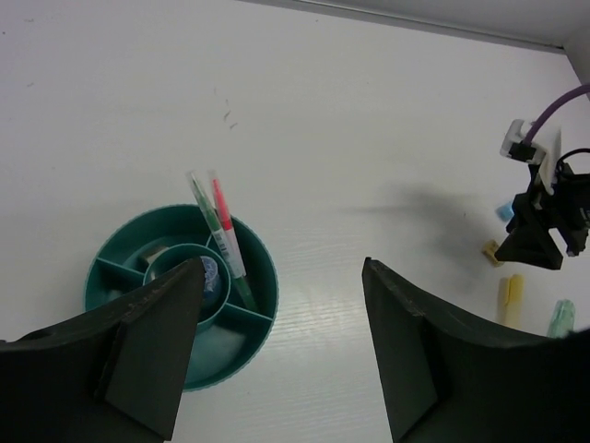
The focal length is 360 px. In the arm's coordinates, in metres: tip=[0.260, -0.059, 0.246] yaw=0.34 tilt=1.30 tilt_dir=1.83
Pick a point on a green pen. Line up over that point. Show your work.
Green pen: at (206, 207)
Where the gripper would land: (224, 334)
Error right in the picture ≈ -0.032 m
Error up in the picture ≈ 0.087 m
Picture right, in the arm's axes = (cos(yaw), sin(yaw)) = (cos(0.34), sin(0.34)) = (0.943, 0.333)
Picture up, in the arm's axes = (-sin(yaw), cos(yaw)) = (-0.333, 0.943)
Move = error right × picture right + error up × picture up = -0.032 × (0.943, 0.333) + 0.087 × (-0.333, 0.943) = (-0.059, 0.071) m
Goal = tip + move = (0.260, -0.059) + (-0.059, 0.071) = (0.201, 0.012) m
Length of the move = √((-0.059)² + 0.071²) = 0.092 m
Lined up to begin with (within 0.02 m)? 0.092 ≥ 0.02, so no
